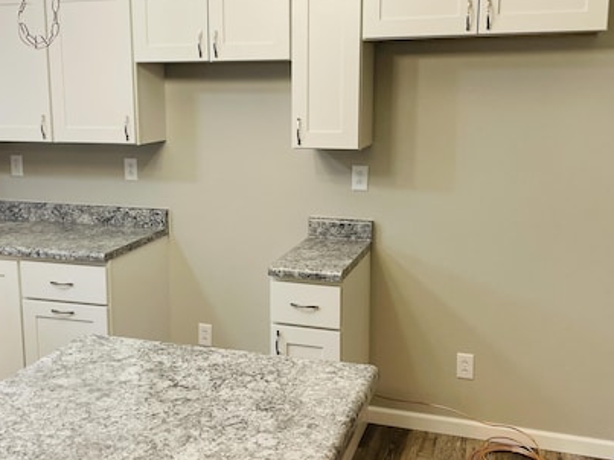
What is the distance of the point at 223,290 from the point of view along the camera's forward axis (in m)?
3.74

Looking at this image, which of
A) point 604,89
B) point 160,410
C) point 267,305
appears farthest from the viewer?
point 267,305

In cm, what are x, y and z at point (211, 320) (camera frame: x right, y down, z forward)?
(-51, 48, 379)

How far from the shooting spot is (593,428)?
11.1 feet

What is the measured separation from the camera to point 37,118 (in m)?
3.48

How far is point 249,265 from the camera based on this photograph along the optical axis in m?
3.68

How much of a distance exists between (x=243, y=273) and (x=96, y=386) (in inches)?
78.8

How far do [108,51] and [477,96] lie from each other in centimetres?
171

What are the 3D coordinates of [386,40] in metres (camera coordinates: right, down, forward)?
(0.34, -0.82, 3.14)

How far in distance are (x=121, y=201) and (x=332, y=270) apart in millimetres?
1398

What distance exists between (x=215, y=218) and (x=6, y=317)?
3.67 ft

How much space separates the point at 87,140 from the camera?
345 centimetres

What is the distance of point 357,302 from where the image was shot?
3.24 m

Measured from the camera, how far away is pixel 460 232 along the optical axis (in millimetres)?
3361

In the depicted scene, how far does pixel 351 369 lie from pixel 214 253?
1.95 m

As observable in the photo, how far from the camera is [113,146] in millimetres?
3718

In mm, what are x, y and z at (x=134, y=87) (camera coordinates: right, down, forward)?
(-815, -675, 3342)

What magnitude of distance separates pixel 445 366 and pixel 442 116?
1.18 metres

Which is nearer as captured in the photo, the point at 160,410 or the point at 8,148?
the point at 160,410

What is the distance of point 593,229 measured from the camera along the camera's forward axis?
127 inches

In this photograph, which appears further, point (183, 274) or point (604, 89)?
point (183, 274)

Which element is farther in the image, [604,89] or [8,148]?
[8,148]

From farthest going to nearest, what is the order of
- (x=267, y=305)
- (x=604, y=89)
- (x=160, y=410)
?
(x=267, y=305) > (x=604, y=89) > (x=160, y=410)
